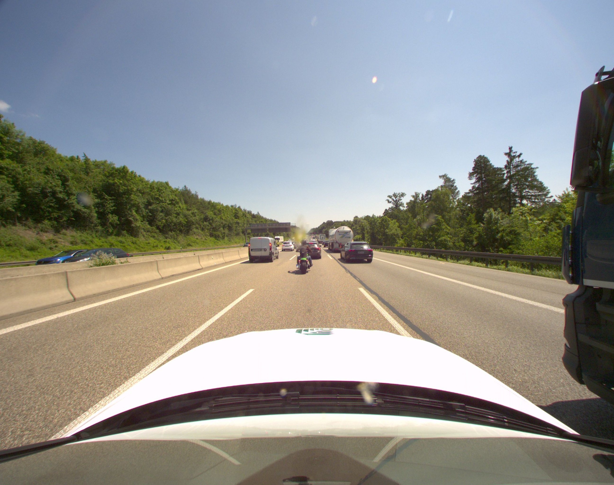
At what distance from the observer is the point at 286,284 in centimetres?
824

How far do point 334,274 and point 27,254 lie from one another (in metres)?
34.9

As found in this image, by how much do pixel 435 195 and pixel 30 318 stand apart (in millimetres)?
63179

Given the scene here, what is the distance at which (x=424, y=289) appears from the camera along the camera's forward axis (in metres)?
7.12

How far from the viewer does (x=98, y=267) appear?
7.23m

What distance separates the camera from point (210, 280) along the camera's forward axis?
932 cm

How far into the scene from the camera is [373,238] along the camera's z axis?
256 ft

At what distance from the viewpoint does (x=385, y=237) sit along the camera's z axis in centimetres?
6541

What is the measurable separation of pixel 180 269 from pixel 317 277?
22.6 ft

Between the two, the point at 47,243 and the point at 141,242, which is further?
the point at 141,242

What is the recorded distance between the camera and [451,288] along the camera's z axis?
7.03 m

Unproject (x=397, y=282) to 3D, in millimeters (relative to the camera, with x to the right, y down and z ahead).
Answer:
(3107, 1469, 8317)

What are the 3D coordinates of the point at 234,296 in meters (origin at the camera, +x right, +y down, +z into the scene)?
(-2.18, 1.54, 6.52)

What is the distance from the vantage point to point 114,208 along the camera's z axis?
39.9 metres

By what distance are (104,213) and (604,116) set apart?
52.7 m

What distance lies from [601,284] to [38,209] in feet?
164

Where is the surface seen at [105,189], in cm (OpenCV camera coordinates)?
(-3612, -891, 4021)

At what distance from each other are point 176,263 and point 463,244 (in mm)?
43123

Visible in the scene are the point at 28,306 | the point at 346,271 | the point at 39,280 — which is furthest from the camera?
the point at 346,271

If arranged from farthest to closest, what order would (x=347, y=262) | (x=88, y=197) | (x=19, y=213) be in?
(x=88, y=197), (x=19, y=213), (x=347, y=262)

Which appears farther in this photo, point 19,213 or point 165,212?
point 165,212

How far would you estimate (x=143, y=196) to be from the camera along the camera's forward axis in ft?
162

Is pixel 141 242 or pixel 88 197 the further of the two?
pixel 141 242
